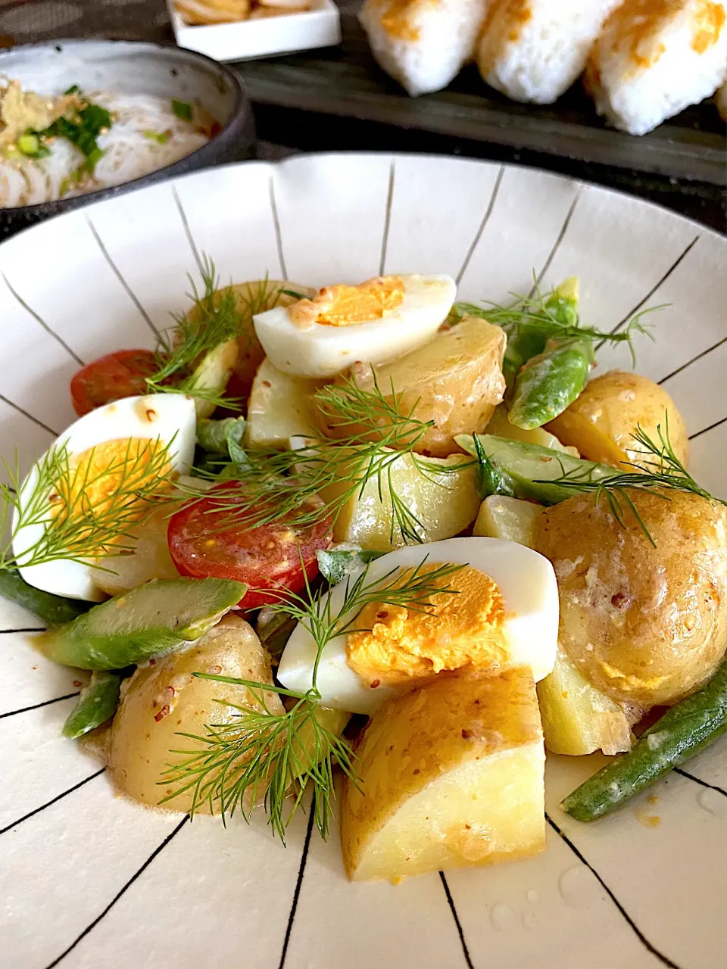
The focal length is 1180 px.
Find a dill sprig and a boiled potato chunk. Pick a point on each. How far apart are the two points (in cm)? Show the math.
Dill sprig: at (276, 736), depth ≈ 21.4 cm
Boiled potato chunk: at (448, 778), depth ≈ 19.8 cm
Difference in the image plane ≈ 3.0 cm
Depth difference = 21.4 - 19.8 = 1.6 cm
Straight-line distance = sqrt(difference in the image plane^2 + depth difference^2) = sqrt(3.0^2 + 1.6^2) = 3.4 cm
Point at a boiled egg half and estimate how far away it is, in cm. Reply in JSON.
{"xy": [436, 633], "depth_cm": 20.7}
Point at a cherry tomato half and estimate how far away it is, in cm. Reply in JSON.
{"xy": [244, 549], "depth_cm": 22.7}
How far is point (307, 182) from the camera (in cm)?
32.5
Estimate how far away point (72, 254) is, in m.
0.307
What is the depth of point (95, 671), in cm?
23.4
